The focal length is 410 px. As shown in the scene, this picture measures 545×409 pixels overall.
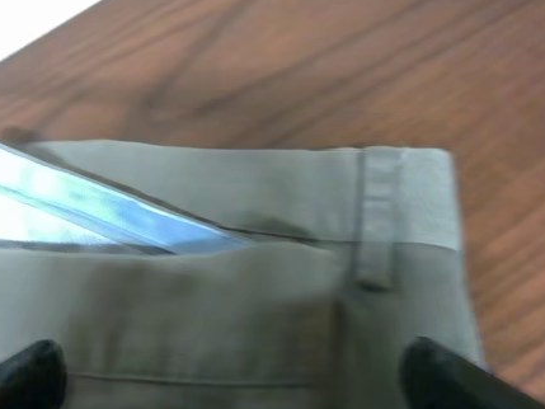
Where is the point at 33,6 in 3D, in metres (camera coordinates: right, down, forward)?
(-0.135, -0.112, 0.223)

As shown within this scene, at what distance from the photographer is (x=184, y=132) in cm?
18.6

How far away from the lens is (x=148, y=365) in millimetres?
113

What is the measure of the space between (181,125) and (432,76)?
0.360 ft

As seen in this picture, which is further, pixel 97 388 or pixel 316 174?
pixel 316 174

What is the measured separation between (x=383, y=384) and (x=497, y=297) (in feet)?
0.16

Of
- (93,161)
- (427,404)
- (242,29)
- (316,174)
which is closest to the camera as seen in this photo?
(427,404)

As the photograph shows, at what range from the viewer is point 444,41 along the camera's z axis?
0.19m

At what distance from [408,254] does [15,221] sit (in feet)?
0.46

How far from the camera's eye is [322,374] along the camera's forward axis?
4.59 inches

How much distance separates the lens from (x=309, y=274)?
0.13 meters

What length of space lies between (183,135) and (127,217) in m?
0.05

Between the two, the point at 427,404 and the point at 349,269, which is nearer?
the point at 427,404

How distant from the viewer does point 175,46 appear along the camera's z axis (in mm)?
212

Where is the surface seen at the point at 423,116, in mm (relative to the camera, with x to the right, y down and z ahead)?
(59, -35, 170)

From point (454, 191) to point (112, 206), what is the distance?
122 millimetres

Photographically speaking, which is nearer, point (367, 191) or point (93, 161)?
point (367, 191)

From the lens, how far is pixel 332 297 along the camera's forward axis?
12.6 centimetres

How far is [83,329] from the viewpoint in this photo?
0.12 meters

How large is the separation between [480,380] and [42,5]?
267 mm

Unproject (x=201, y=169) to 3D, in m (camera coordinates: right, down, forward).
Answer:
(-0.030, -0.015, 0.171)

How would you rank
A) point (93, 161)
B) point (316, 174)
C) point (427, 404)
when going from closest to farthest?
point (427, 404) → point (316, 174) → point (93, 161)

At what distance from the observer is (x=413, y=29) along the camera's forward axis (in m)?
0.19
